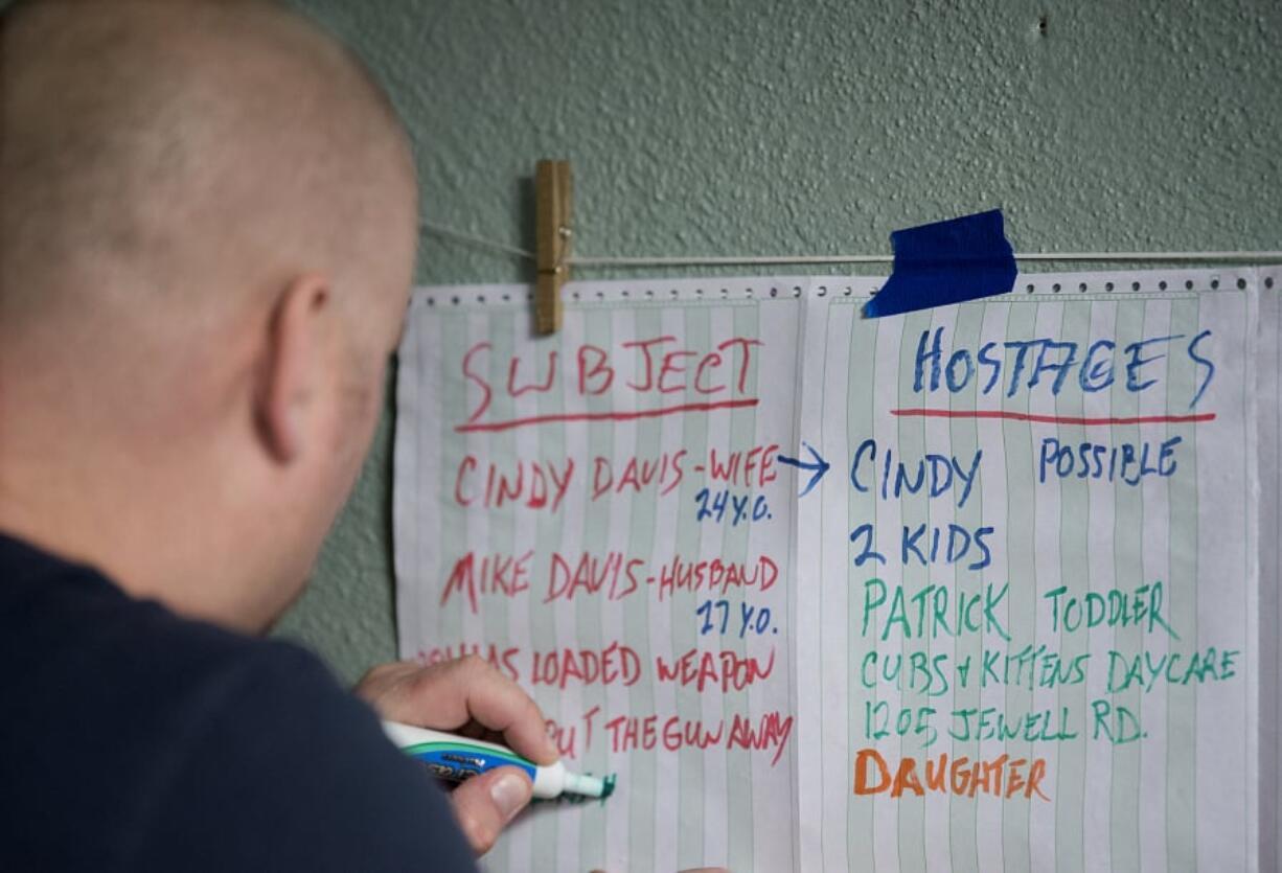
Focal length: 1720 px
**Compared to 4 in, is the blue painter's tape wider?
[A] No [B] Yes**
A

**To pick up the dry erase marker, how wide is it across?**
0.6 in

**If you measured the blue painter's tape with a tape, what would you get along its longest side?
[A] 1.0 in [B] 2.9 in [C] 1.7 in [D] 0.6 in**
B

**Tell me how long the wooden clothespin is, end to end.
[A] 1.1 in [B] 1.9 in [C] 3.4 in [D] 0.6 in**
C

